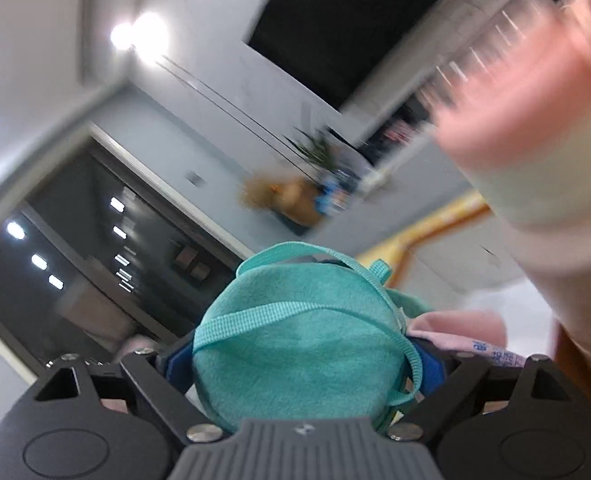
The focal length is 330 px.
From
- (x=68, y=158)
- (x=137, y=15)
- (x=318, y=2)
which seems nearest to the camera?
(x=318, y=2)

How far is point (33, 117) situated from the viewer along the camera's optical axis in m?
1.949

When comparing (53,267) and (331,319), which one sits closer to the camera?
(331,319)

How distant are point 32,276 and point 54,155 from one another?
0.935 m

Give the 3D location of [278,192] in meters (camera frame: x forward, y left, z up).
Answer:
(2.478, 0.123, 0.344)

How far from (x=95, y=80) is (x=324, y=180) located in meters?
2.103

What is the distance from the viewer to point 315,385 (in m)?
0.096

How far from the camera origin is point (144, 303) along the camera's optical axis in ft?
7.695

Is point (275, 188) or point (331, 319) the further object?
point (275, 188)

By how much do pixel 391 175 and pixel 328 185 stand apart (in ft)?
2.116

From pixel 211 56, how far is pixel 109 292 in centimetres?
178.0

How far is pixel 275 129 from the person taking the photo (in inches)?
88.40

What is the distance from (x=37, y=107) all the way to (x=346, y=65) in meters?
2.280

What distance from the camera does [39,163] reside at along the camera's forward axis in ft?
6.702

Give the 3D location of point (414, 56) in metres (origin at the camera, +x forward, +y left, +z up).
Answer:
(1.416, -0.568, 0.901)

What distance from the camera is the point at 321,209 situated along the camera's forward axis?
2.324 metres

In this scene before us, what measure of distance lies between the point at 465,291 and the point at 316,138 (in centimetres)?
189.0

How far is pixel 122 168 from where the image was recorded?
2.440 m

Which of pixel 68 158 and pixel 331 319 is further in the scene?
pixel 68 158

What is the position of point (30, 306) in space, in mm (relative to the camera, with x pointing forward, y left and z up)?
(1919, 1964, -462)

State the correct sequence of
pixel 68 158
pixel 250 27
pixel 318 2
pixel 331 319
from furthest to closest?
pixel 68 158 > pixel 250 27 > pixel 318 2 > pixel 331 319

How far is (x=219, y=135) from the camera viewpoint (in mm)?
2559

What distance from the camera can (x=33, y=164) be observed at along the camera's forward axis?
6.598 ft
